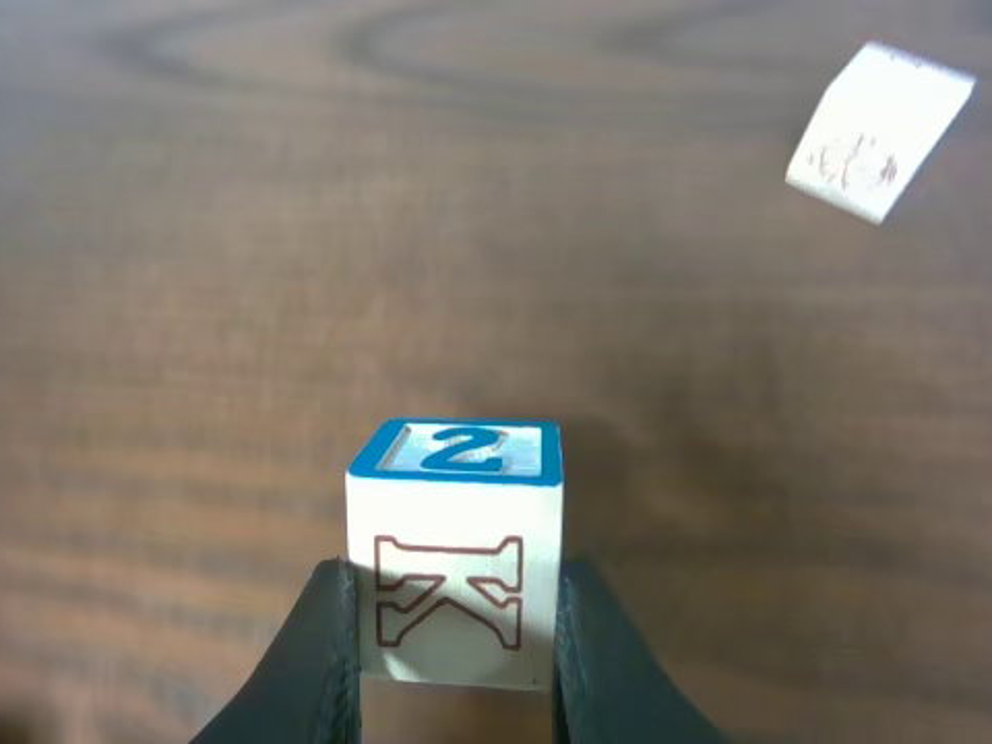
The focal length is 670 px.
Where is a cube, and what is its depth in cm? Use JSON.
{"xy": [455, 478], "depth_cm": 9.0}
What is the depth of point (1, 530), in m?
0.157
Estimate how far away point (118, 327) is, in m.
0.189
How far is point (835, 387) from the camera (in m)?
0.168
